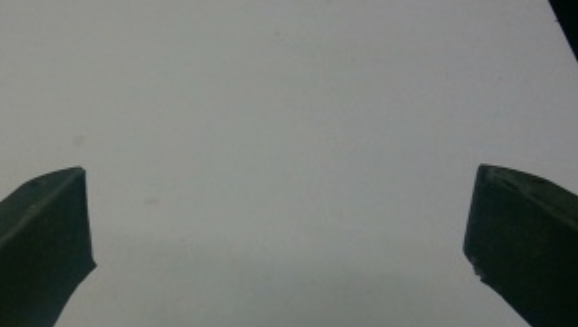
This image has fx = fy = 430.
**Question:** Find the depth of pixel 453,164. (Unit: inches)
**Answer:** 7.9

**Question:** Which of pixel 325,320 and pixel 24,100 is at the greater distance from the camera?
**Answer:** pixel 24,100

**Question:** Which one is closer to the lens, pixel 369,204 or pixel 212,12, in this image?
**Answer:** pixel 369,204

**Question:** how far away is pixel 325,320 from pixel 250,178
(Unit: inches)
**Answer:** 2.7

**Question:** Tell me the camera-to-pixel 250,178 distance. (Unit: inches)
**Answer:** 7.6

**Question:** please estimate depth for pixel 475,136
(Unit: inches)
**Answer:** 8.4

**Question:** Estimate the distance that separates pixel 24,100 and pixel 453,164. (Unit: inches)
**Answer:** 8.9

